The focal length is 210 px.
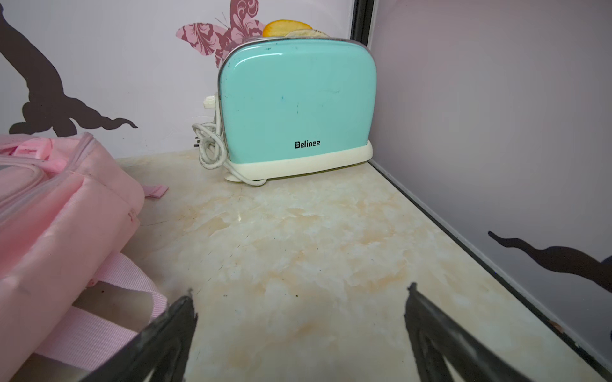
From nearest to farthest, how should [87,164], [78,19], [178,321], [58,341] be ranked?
[178,321], [58,341], [87,164], [78,19]

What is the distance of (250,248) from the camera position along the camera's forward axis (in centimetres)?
26.1

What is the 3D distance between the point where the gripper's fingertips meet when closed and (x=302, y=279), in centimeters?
14.3

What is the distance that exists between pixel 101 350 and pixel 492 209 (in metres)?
0.428

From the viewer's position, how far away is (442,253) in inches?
10.24

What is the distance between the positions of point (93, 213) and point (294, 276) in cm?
18.0

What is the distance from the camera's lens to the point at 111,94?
16.52 inches

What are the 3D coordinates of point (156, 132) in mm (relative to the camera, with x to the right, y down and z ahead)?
(-314, -108, 473)

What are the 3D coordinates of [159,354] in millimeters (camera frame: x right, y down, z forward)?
(-48, 54, 73)

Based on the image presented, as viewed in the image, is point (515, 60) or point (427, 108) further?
point (427, 108)

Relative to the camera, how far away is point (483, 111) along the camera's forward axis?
0.923 ft

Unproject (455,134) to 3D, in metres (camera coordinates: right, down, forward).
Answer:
(0.235, -0.072, 0.322)

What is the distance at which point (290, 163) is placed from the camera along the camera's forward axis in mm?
361

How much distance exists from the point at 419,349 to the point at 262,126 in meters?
0.297

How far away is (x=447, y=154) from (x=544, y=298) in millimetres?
196

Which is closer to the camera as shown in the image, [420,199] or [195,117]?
[420,199]

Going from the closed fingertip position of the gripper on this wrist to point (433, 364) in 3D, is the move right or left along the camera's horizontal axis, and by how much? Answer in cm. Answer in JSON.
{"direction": "right", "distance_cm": 4.3}

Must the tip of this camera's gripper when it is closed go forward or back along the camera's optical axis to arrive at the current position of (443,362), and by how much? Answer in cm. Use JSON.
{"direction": "back", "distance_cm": 2.2}

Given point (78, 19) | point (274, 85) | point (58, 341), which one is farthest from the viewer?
point (78, 19)

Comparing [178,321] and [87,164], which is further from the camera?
[87,164]

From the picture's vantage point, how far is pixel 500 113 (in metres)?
0.264

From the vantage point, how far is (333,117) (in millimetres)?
349

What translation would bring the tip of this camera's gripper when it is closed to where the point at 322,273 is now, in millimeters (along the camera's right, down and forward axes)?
(20, 40, 141)

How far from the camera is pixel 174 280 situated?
8.92 inches

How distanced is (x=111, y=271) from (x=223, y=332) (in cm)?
10.1

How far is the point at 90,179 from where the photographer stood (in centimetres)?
17.2

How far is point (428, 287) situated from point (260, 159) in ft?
0.891
